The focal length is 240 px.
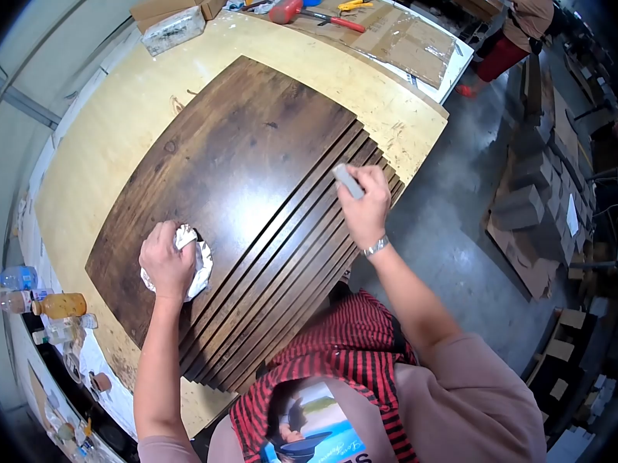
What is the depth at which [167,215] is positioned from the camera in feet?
1.16

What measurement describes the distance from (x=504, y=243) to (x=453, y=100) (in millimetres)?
1084

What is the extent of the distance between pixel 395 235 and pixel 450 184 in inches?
20.55

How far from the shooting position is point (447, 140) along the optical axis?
52.54 inches

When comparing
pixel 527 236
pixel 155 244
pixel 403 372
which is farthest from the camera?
pixel 527 236

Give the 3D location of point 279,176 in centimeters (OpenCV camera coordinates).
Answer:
(-4.6, -8.5, 35.9)

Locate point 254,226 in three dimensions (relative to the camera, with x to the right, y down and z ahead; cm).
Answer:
(-8.2, -0.8, 35.3)

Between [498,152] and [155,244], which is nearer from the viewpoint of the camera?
[155,244]

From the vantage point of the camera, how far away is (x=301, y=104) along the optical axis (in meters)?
0.38

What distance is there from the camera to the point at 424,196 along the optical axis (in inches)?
52.06

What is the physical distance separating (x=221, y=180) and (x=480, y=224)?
1590 mm

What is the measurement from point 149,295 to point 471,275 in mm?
1663

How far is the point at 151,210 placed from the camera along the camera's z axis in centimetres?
35.3

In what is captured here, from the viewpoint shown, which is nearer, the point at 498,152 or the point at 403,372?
the point at 403,372

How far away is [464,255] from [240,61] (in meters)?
1.55

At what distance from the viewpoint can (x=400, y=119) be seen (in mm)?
499

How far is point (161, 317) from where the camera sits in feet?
0.93

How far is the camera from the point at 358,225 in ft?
1.10

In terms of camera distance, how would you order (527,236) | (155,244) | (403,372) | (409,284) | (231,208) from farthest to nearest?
(527,236) → (231,208) → (409,284) → (155,244) → (403,372)

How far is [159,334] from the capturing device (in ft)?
0.88

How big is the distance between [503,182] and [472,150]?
35.3 cm

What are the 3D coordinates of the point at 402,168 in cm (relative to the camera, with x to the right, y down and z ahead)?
(21.0, -14.2, 48.9)

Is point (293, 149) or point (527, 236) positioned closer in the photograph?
point (293, 149)
